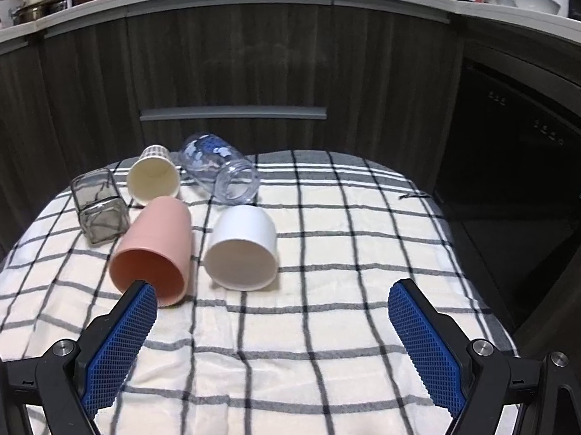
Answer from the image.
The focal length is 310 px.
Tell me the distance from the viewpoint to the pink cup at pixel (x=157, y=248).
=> About 23.9 cm.
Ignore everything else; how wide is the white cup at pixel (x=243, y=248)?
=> About 6.2 cm.
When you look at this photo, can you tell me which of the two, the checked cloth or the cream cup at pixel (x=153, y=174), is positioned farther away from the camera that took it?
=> The cream cup.
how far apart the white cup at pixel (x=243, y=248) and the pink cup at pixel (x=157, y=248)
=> About 7.3 cm.
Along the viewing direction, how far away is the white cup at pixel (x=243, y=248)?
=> About 26.3 cm.
